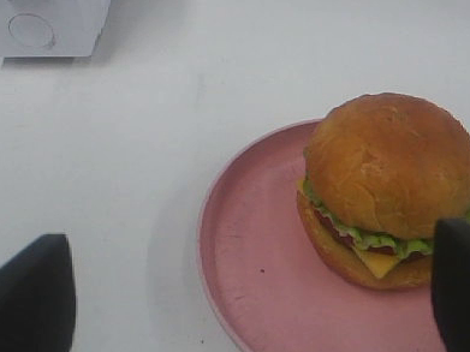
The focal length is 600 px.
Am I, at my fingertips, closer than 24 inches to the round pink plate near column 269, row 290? Yes.
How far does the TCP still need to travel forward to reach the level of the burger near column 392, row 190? 7.8 inches.
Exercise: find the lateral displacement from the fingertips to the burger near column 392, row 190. Right by 3.2 inches.
